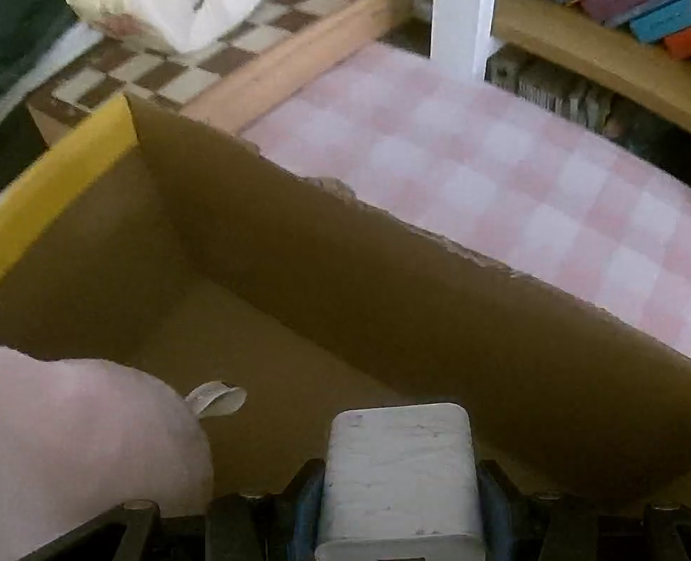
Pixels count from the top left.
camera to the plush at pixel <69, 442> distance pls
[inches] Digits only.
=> 4.1
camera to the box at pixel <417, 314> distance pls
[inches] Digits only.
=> 6.5
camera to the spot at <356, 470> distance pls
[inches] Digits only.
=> 5.0
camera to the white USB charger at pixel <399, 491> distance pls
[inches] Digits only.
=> 4.6
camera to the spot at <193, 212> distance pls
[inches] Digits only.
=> 8.4
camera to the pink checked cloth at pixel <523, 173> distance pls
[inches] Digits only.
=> 12.0
